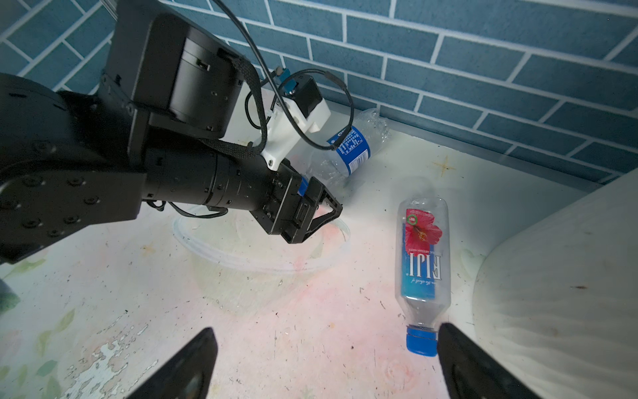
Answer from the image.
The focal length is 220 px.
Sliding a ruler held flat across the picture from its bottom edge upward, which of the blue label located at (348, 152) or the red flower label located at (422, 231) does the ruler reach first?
the red flower label
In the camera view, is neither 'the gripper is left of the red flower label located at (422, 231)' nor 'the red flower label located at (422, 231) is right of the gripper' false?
yes
